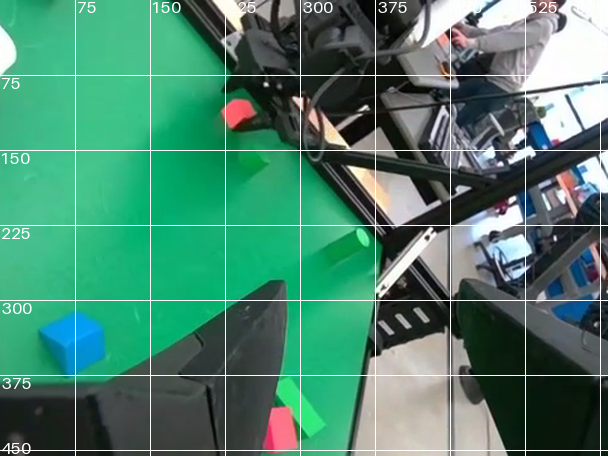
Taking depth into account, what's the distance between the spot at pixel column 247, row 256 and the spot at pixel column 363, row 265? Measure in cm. 25.4
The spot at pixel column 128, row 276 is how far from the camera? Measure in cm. 37.2
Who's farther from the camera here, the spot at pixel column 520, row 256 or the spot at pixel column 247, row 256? spot at pixel column 520, row 256
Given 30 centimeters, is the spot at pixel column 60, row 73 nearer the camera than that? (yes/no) No.
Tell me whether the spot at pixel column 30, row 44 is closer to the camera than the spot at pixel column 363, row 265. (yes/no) Yes.
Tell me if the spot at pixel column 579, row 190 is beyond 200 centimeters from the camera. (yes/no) Yes.
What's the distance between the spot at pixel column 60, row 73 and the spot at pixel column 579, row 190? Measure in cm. 453.9
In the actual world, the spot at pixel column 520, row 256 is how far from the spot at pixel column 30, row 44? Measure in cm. 405.6
